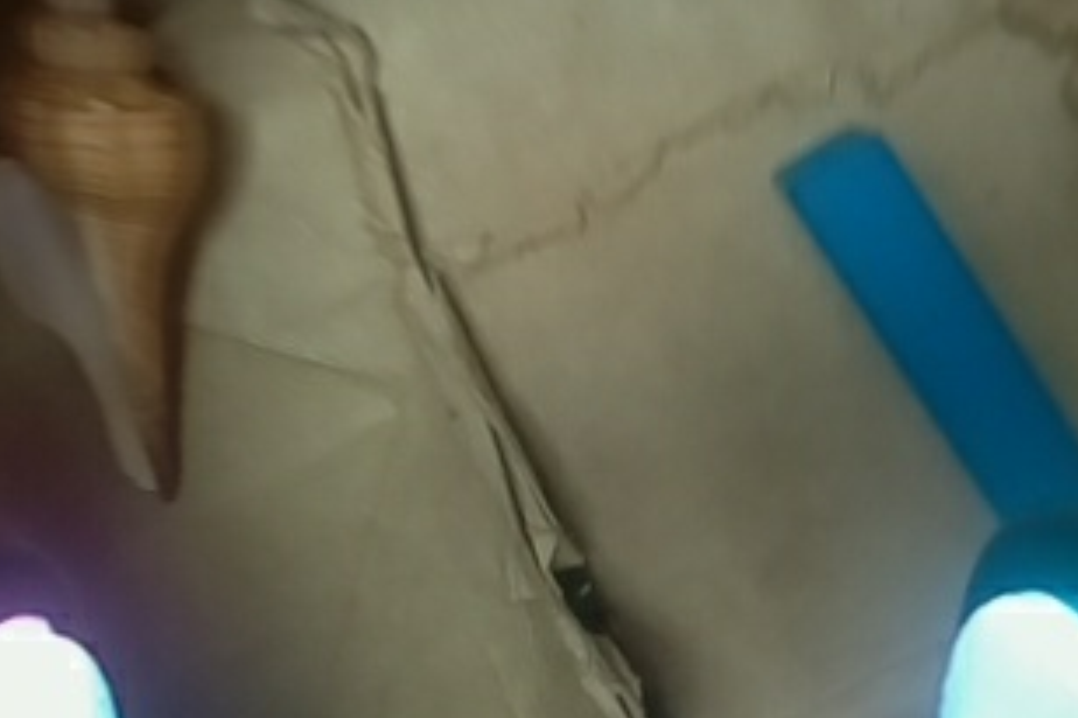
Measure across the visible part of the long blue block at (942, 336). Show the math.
Real size ≈ 1.7 cm
Edge pixels: (897, 366), (993, 303)
Apparent size = sqrt((993 - 897)^2 + (366 - 303)^2) = 115 px
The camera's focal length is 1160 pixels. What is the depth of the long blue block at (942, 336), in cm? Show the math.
Depth = focal length * real size / apparent size = 1160 * 1.7 / 115 = 17.1 cm
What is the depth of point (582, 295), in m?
0.185
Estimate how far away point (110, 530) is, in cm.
19.6
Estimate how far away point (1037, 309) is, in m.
0.177
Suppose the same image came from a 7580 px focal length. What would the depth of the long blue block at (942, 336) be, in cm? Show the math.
Depth = focal length * real size / apparent size = 7580 * 1.7 / 115 = 112.1 cm
